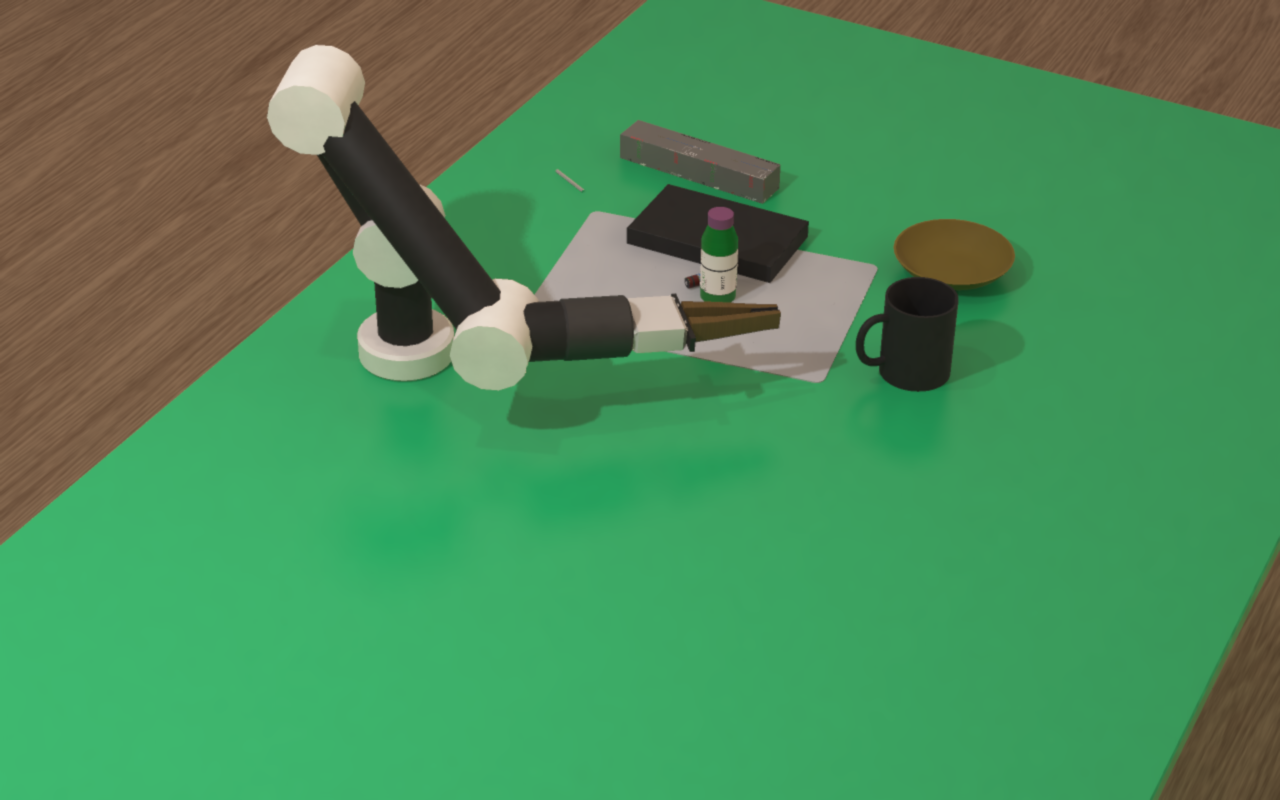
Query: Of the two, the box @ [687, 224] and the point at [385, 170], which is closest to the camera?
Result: the point at [385, 170]
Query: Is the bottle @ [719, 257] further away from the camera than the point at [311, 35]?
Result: no
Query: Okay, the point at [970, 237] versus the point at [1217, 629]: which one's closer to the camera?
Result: the point at [1217, 629]
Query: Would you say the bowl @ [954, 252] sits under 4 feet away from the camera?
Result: no
